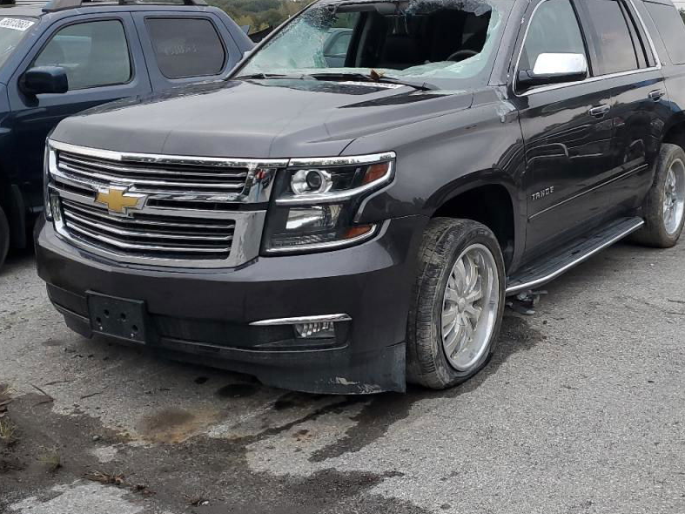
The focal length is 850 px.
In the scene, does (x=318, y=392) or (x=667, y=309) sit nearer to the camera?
(x=318, y=392)

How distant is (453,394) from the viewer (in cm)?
406

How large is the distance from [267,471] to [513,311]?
2264mm

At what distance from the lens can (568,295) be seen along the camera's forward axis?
18.3 feet

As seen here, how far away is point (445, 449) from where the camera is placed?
11.6 feet

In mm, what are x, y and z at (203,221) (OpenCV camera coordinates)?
(-564, -145, 3486)

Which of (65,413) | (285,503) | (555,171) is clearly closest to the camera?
(285,503)

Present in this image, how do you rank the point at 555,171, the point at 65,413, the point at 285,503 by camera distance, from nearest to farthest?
the point at 285,503
the point at 65,413
the point at 555,171

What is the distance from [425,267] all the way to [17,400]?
2.00 meters

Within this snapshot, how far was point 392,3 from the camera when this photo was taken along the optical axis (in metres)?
5.08

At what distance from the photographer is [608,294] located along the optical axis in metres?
5.62

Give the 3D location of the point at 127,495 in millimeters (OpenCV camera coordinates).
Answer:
(-792, 878, 3254)

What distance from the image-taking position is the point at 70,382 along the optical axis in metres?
4.28

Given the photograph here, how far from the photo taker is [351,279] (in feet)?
11.1

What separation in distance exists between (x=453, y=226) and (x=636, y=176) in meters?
2.62

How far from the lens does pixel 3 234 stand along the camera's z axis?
19.7 ft

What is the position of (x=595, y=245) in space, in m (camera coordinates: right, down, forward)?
(1.63, -0.07, 5.36)

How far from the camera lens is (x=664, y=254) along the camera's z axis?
670 cm

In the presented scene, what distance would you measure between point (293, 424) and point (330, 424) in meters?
0.16

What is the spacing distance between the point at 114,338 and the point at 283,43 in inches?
93.7

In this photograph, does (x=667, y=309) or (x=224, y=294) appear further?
(x=667, y=309)

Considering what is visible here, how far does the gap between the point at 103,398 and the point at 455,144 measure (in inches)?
80.0

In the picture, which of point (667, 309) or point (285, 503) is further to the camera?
point (667, 309)
